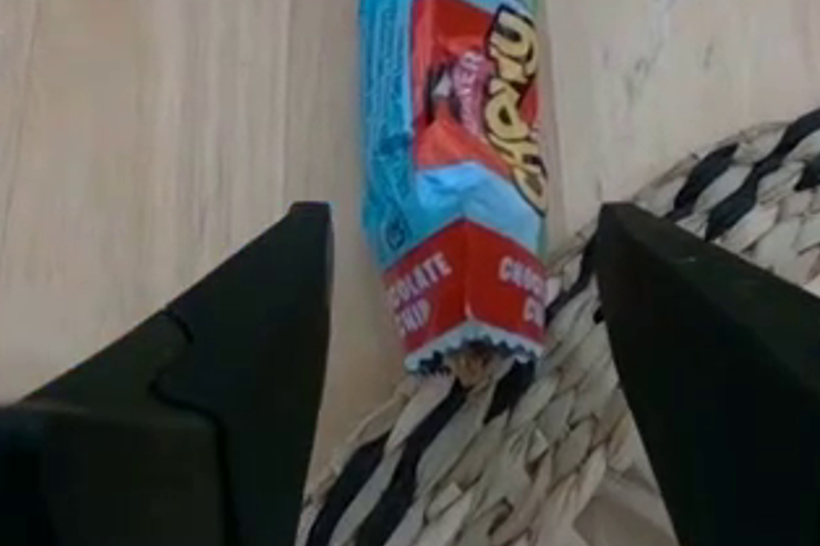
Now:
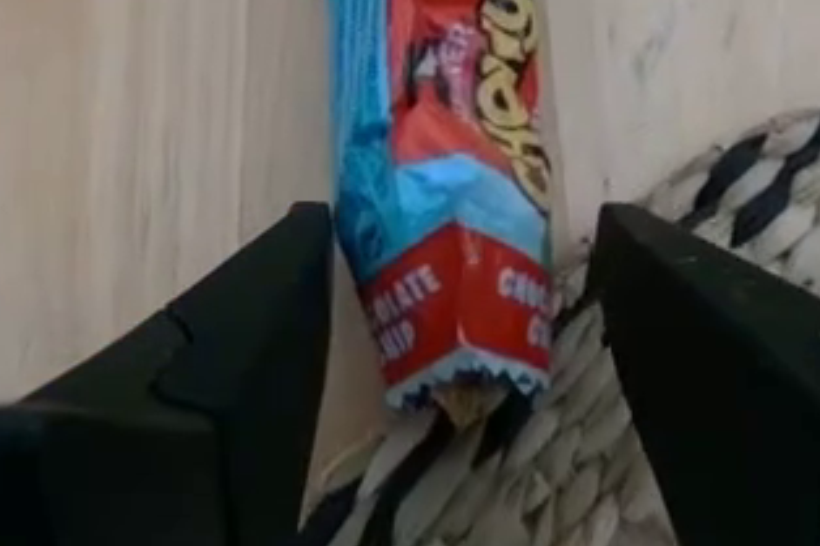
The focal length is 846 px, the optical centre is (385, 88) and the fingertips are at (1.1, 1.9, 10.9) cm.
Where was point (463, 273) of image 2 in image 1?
[470, 260]
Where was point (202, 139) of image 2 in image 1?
[250, 143]
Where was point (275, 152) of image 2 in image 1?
[312, 155]
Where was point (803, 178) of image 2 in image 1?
[767, 183]
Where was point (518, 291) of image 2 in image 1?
[515, 276]
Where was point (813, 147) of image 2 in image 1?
[777, 156]
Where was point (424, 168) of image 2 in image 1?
[439, 173]
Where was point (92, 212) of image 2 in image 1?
[156, 205]
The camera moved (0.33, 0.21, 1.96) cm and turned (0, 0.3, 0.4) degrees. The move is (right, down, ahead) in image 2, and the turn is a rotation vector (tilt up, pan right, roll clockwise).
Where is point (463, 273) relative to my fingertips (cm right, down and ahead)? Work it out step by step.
Same point in image 1: (470, 260)
Lens distortion: small, but the parallax is too slight for a reliable depth
Estimated depth ≈ 9.5 cm
Right of the camera = (x - centre x) × depth / focal length = (463 - 385) × 9.5 / 846 = 0.9 cm
Down from the camera = (y - centre y) × depth / focal length = (273 - 88) × 9.5 / 846 = 2.1 cm
From the fingertips = (right, down, depth) - fingertips = (0.9, 2.1, 9.5) - (1.1, 1.9, 10.9) = (-0.2, 0.2, -1.4) cm
Between the fingers? yes
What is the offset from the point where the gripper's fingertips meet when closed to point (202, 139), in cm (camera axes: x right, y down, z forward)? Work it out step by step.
Same point in image 1: (250, 143)
Lens distortion: small
Without the rotation = (250, 143) rotated by (0, -0.3, -0.4) degrees = (246, 144)
Disparity in x = 246 - 202 = 44 px
Pixels from centre = 246 - 385 = -139 px
Depth = (focal length × move right - pixels from centre × move ahead) / disparity = (846 × 0.33 - (-139) × 1.96) / 44 = (279.18 - (-272.44)) / 44 = 551.62 / 44 = 12.5 cm
Right of the camera = (x - centre x) × depth / focal length = (202 - 385) × 12.5 / 846 = -2.7 cm
Down from the camera = (y - centre y) × depth / focal length = (139 - 88) × 12.5 / 846 = 0.8 cm
From the fingertips = (right, down, depth) - fingertips = (-2.7, 0.8, 12.5) - (1.1, 1.9, 10.9) = (-3.8, -1.1, 1.6) cm
Between the fingers? no
